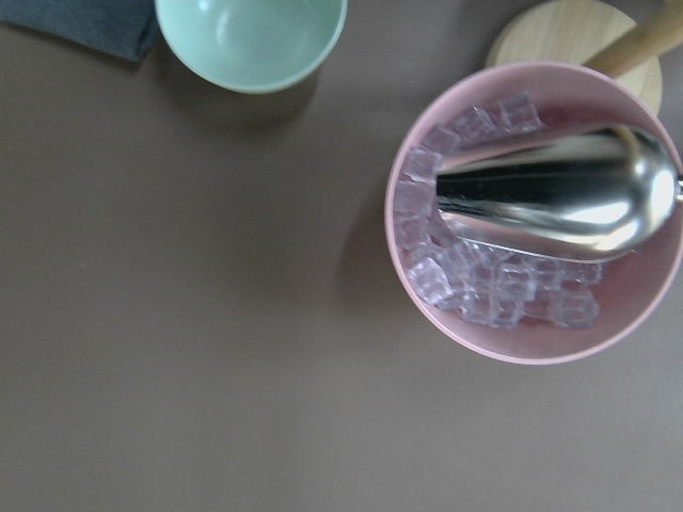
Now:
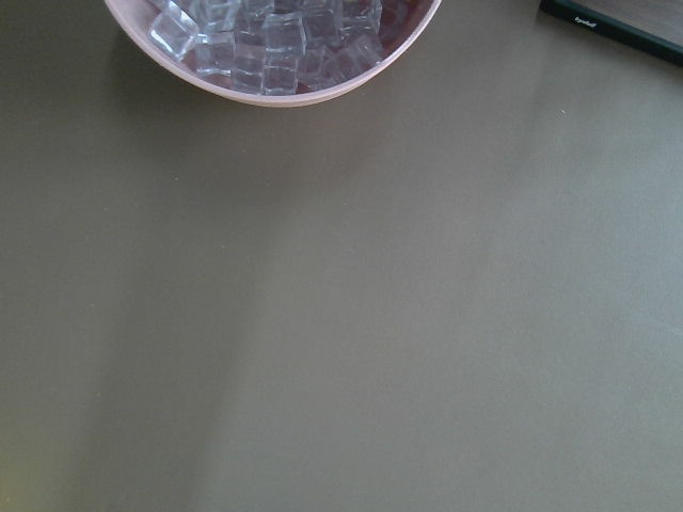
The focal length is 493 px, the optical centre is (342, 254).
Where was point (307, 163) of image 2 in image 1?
[522, 375]
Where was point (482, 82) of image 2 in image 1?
[670, 308]
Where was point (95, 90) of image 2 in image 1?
[346, 310]
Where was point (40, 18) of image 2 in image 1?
[301, 249]
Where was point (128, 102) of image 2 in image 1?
[373, 322]
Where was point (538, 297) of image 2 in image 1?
out of view
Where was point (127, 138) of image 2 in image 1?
[371, 352]
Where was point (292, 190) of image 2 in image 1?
[509, 398]
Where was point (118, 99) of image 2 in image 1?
[365, 319]
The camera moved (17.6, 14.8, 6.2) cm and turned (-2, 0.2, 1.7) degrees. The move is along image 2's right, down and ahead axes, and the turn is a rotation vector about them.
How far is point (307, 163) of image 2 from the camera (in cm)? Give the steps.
In image 1: (522, 375)
Lens distortion: small
Without the rotation = (522, 375) rotated by (2, -0.2, -1.7) degrees = (522, 351)
Disparity in x = 522 - 307 = 215 px
Pixels from centre = 522 - 342 = 180 px
Depth = (focal length * move right - pixels from centre * move ahead) / disparity = (493 * 17.6 - 180 * 6.2) / 215 = (8676.8 - 1116) / 215 = 7560.8 / 215 = 35.2 cm
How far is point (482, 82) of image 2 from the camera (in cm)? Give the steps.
In image 1: (670, 308)
Lens distortion: small
Without the rotation = (670, 308) rotated by (2, -0.2, -1.7) degrees = (668, 281)
Disparity in y = 281 - 82 = 199 px
Pixels from centre = 281 - 254 = 27 px
Depth = (focal length * move down - pixels from centre * move ahead) / disparity = (493 * 14.8 - 27 * 6.2) / 199 = (7296.4 - 167.4) / 199 = 7129 / 199 = 35.8 cm
